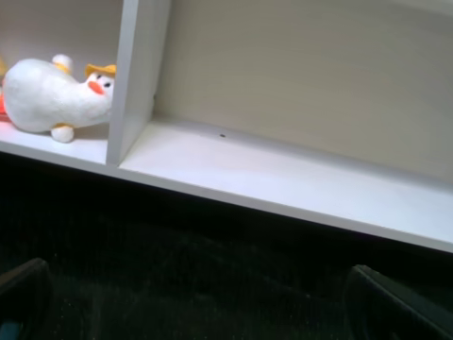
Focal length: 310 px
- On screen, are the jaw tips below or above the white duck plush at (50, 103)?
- Below.
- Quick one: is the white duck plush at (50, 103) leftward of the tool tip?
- Yes.
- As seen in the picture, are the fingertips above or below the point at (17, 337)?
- Above.
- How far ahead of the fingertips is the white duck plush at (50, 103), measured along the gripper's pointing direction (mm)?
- 231 millimeters.
